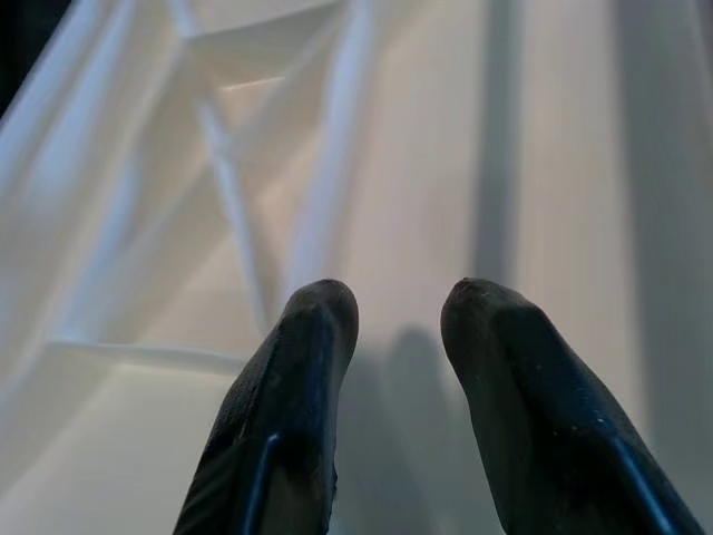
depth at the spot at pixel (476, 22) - 167 mm
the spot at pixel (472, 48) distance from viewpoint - 163 mm
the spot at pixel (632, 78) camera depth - 138 mm
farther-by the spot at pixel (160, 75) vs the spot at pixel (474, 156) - 57 mm
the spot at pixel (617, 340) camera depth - 112 mm
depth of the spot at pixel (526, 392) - 63 mm
